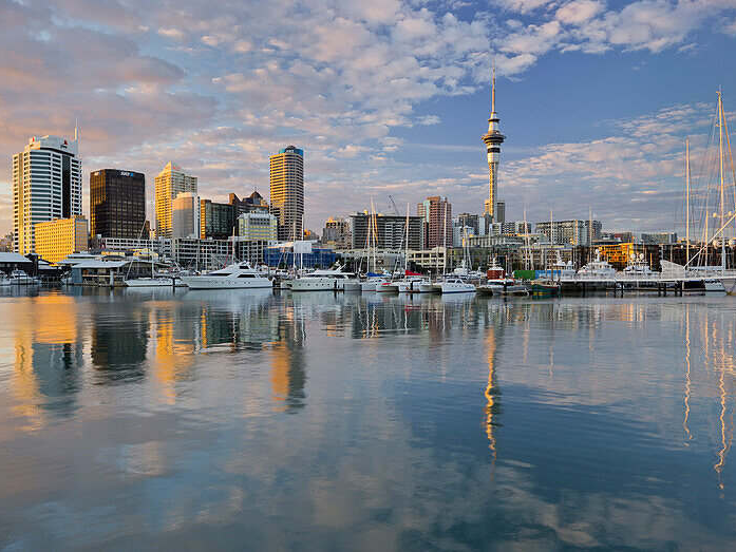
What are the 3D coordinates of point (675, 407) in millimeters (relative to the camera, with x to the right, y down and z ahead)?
(8441, 3647, 15192)

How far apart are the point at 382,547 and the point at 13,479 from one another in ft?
22.7

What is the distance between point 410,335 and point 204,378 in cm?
1660

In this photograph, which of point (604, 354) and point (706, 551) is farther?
point (604, 354)

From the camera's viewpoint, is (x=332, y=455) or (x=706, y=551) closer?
(x=706, y=551)

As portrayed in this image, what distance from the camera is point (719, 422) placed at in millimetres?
13787

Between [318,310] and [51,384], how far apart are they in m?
38.8

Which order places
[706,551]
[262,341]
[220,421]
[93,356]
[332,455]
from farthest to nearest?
[262,341] → [93,356] → [220,421] → [332,455] → [706,551]

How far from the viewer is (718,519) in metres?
8.45

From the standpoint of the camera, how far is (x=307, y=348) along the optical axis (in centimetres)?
2688

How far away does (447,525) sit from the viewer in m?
8.10

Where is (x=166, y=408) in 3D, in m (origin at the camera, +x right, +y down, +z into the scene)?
(-5.53, 3.65, 14.64)

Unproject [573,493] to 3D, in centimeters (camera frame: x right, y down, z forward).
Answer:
(347, 369, 928)

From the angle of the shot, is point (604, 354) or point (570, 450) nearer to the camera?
point (570, 450)

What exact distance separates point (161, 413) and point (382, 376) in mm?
8081

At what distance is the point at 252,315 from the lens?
1976 inches

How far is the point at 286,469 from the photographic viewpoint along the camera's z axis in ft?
33.7

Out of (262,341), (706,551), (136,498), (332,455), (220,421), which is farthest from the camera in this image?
(262,341)

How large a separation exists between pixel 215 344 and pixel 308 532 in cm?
2193

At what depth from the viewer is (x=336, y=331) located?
115ft

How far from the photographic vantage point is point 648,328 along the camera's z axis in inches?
1484

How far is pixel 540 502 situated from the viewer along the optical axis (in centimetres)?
892

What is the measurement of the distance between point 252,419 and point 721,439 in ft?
35.9
